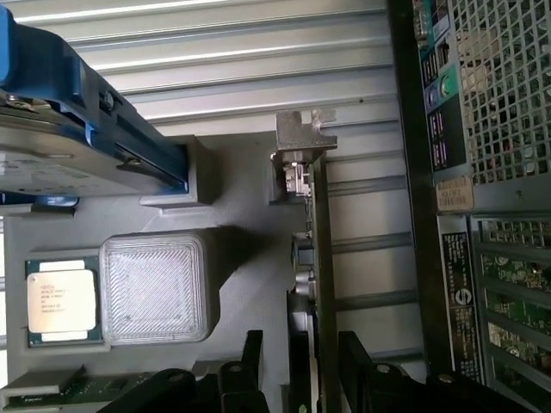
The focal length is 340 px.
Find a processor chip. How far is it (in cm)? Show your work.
Position in the image: (60, 296)
Endpoints: (60, 271), (63, 332)
Apparent size = sqrt((63 - 60)^2 + (332 - 271)^2) = 61 px
Actual size: about 3.7 cm
Depth = focal length * actual size / apparent size = 340 * 3.7 / 61 = 20.6 cm
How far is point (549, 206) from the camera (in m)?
0.125
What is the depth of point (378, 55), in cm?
23.1
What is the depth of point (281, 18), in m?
0.233
